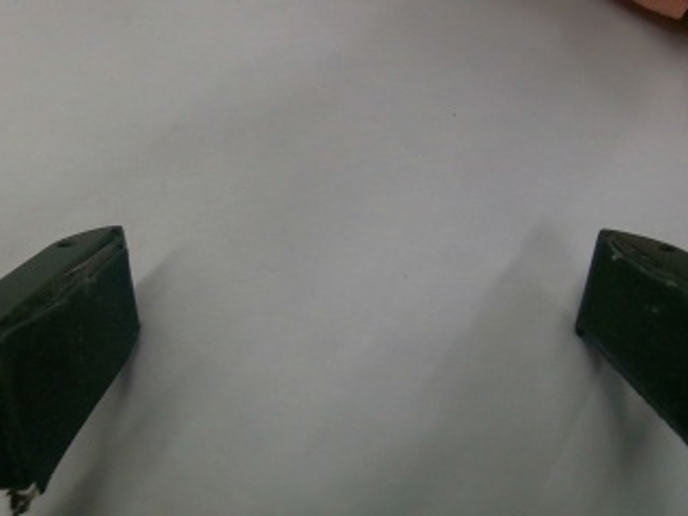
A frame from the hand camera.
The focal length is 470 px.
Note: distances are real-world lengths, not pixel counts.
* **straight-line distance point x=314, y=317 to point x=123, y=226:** 4.8 cm.
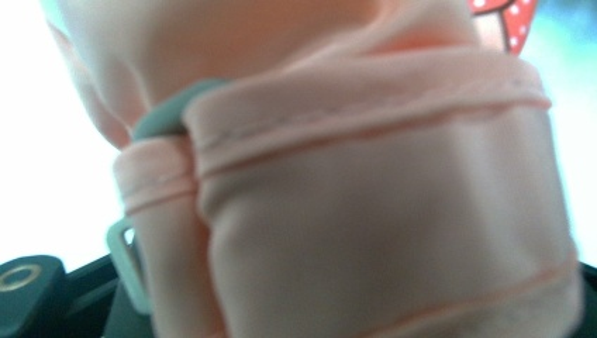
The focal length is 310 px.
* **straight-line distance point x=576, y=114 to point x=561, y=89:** 1.6 cm.
